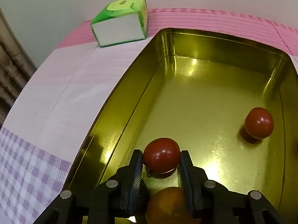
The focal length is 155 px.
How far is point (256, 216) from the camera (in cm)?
4.8
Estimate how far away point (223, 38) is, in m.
0.167
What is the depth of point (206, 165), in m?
0.131
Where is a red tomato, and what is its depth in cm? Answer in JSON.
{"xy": [161, 154], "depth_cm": 10.7}
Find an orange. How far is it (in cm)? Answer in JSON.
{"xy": [172, 214], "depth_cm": 8.5}
